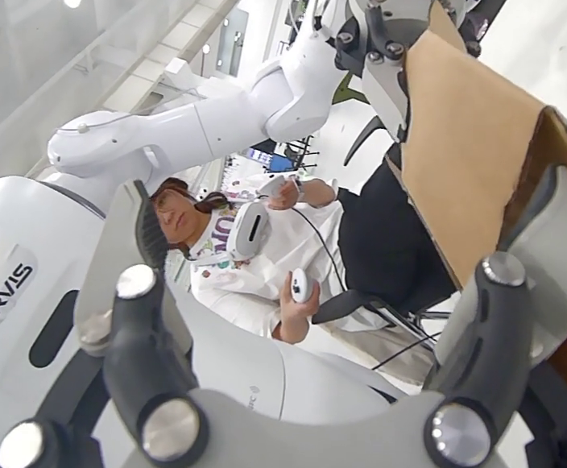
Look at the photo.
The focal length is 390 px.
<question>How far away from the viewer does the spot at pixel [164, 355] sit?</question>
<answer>7.5cm</answer>
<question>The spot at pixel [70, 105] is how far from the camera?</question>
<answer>515.0cm</answer>
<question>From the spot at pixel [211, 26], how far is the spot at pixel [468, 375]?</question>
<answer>689.3cm</answer>
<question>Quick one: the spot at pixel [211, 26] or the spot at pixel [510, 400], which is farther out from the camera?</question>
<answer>the spot at pixel [211, 26]</answer>
